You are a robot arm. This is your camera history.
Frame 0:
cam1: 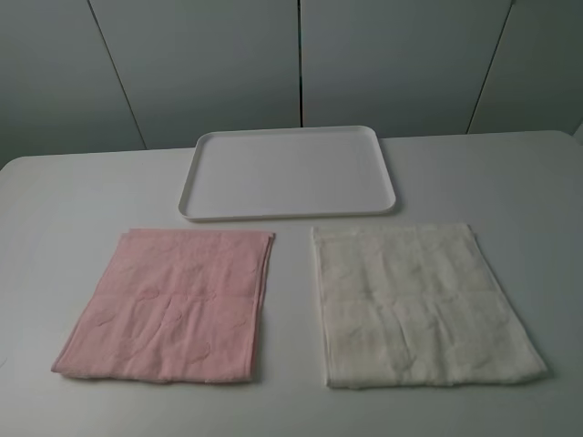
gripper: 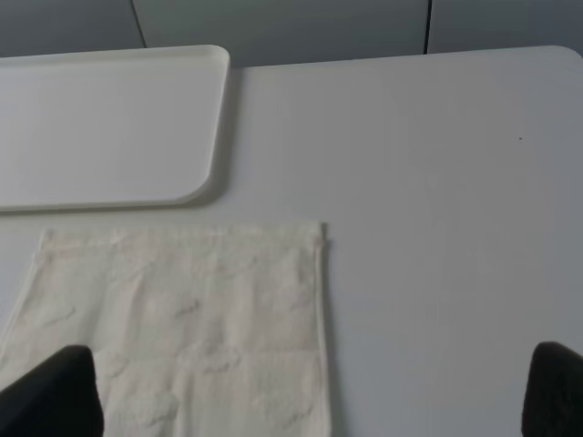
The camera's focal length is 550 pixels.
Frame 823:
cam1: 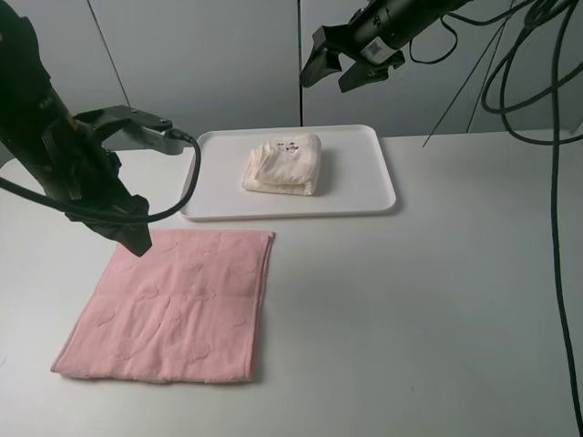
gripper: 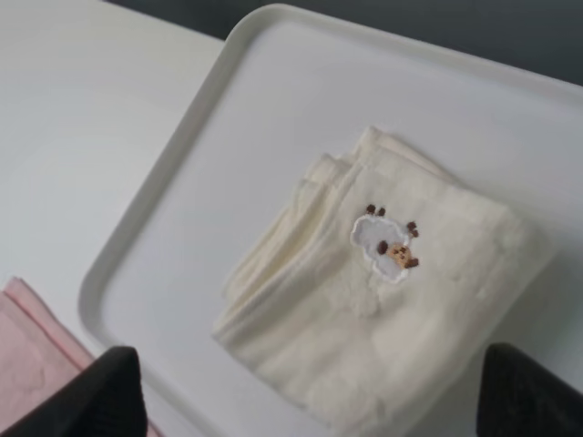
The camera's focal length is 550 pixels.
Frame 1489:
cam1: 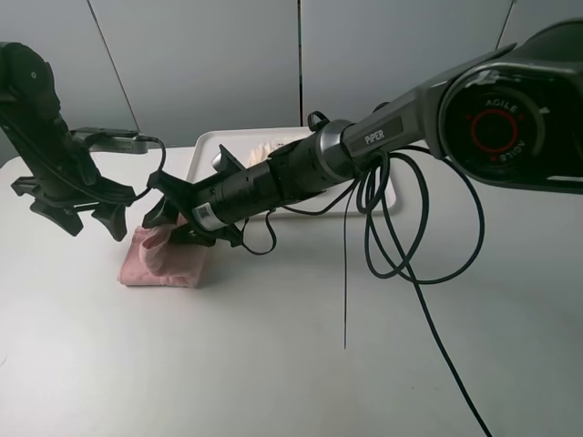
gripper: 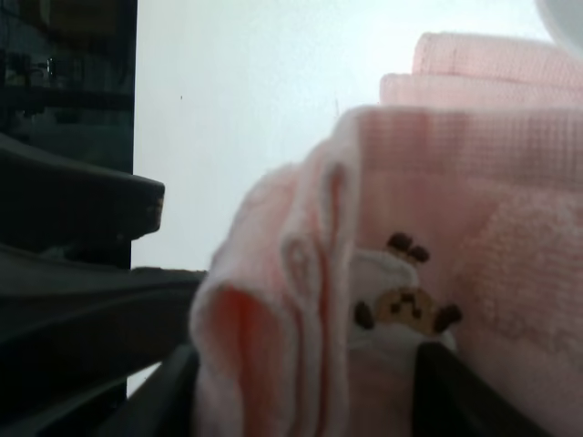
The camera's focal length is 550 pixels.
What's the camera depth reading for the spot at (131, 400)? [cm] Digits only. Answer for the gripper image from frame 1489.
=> 9.3
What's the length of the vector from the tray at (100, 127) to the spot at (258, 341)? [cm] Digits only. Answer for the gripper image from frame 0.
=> 30.7
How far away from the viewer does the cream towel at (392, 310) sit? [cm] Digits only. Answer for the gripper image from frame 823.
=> 27.2
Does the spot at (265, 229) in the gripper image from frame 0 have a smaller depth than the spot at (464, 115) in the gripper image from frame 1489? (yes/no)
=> no
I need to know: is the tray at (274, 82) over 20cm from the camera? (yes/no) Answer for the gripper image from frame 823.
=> yes
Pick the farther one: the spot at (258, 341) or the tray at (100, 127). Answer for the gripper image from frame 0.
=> tray at (100, 127)
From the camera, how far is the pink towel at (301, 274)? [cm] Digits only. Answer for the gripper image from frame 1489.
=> 10.0
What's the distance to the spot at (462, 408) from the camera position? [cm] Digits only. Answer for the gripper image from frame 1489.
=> 9.0
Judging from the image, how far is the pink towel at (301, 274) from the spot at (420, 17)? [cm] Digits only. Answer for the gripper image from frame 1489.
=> 10.5
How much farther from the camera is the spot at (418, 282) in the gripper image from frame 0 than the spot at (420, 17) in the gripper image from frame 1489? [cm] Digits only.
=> 26.0
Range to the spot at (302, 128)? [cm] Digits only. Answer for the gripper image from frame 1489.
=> 22.5
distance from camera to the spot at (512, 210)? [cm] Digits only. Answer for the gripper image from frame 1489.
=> 10.8
